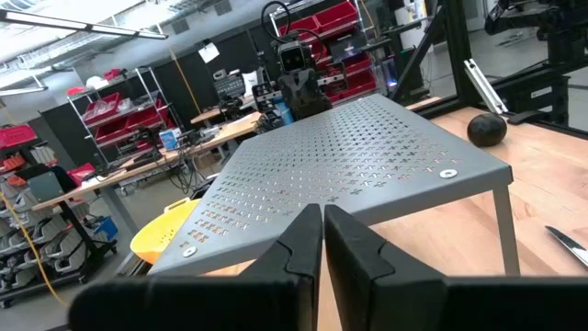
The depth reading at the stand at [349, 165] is 0.23 m.
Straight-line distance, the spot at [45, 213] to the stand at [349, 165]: 3.04 m.
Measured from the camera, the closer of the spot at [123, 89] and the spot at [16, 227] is the spot at [16, 227].
